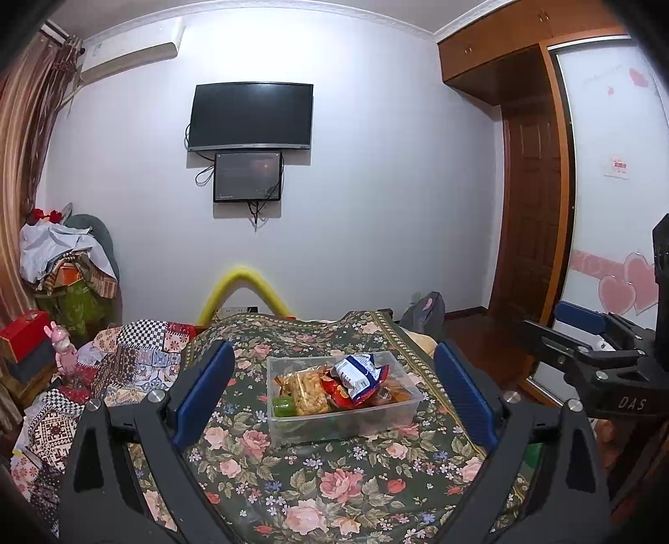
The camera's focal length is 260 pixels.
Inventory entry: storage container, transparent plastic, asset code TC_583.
### Please report the distance between the lens and the spot at (264,299). I need it in feet. Round it.
5 feet

### Distance from the yellow snack pack seen at (309,391) to the TV seen at (250,114) (feet)? Round it.
5 feet

### distance from camera to the spot at (277,282) (feet)? Round it.
5 feet

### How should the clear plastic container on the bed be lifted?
Support it from opposite sides and keep it level so that its contents do not spill.

### Which one is closer to the lens, the floral bedspread seen at (334,482) or the TV seen at (250,114), in this image?
The floral bedspread

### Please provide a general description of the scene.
The photo shows a bedroom with a bed covered in floral fabric, on which a clear plastic container of packaged items rests. Two dark screens and an air conditioner are mounted on the pale walls, and wooden cabinets and a door stand on the right. Dark gripper arms with blue pads extend into the foreground on both sides.

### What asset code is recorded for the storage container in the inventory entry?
TC_583

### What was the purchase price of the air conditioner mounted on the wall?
The photo cannot show that.

